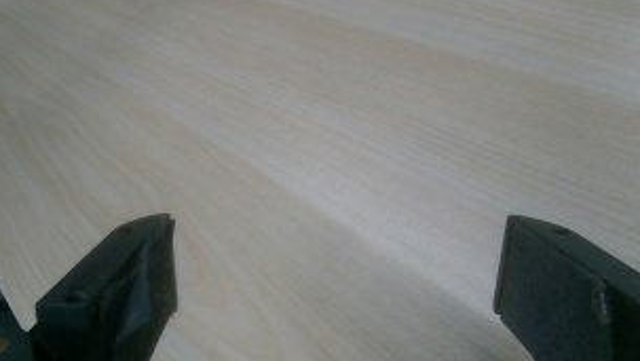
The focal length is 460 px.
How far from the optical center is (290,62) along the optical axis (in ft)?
0.71

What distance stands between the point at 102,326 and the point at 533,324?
0.08 meters

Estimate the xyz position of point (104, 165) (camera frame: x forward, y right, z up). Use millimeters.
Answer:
(221, -106, 7)

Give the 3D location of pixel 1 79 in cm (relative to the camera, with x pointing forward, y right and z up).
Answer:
(30.8, -22.1, 7.0)

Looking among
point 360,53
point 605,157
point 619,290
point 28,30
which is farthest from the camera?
point 28,30

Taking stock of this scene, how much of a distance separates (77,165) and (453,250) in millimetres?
188

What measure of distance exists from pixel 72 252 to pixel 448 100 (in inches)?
6.72

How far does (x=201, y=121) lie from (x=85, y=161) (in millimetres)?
68

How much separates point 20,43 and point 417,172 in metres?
0.32

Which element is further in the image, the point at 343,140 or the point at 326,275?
the point at 343,140

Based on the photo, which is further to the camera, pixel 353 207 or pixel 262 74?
pixel 262 74

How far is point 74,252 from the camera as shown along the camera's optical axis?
196 mm

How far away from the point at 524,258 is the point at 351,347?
0.07 meters

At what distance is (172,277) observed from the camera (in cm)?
9.9

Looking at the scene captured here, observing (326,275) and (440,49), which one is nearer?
(326,275)

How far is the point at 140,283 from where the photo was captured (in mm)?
80

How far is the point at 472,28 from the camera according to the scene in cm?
19.2

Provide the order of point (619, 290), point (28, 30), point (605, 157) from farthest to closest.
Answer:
1. point (28, 30)
2. point (605, 157)
3. point (619, 290)

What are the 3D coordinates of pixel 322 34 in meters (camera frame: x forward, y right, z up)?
(0.220, 0.001, 0.068)

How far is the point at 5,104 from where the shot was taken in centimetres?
28.7

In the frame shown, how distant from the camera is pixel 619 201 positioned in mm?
137

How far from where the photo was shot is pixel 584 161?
0.15 meters

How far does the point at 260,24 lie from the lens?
23.9 cm
